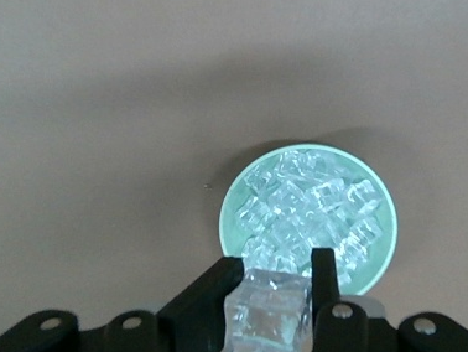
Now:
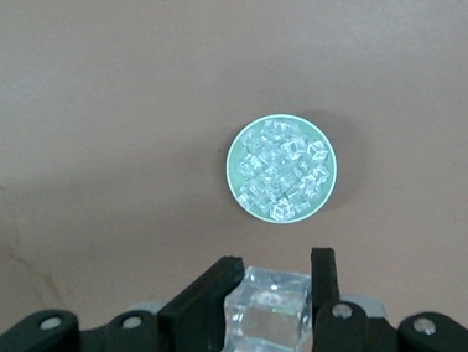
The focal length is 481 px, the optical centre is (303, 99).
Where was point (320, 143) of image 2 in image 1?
[366, 183]
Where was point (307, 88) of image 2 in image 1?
[346, 93]
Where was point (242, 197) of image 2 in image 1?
hidden
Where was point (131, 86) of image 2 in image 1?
[66, 87]
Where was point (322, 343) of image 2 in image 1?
on the gripper
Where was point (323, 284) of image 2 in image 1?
on the gripper
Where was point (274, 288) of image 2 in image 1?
moved
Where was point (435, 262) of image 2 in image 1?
out of view
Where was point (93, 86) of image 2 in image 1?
[6, 86]
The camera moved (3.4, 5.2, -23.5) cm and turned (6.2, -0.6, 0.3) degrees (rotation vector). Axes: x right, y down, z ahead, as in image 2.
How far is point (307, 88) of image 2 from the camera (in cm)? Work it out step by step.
In image 1: (346, 93)
Lens distortion: small
Without the rotation = (346, 93) rotated by (-6.2, 0.6, -0.3) degrees = (351, 145)
Parallax in y = 145 − 88 = 57 px
Pixels from centre = 145 − 99 = 46 px
Depth = (focal length × move down − pixels from centre × move ahead) / parallax = (481 × 5.2 − 46 × (-23.5)) / 57 = (2501.2 − (-1081)) / 57 = 3582.2 / 57 = 62.8 cm
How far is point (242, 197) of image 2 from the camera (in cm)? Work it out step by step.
In image 1: hidden, so can't triangulate
Estimated depth ≈ 59.8 cm
